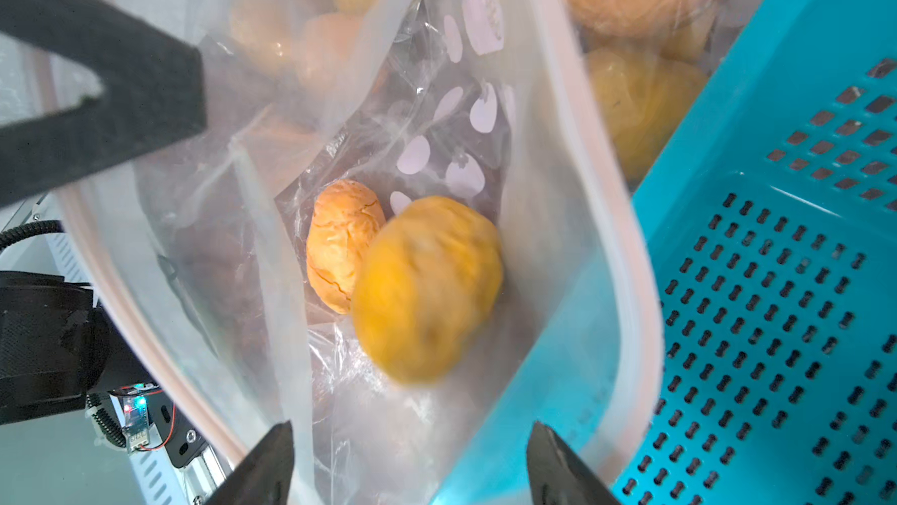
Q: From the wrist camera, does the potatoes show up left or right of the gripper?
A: left
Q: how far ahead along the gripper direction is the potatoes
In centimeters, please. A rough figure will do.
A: 13
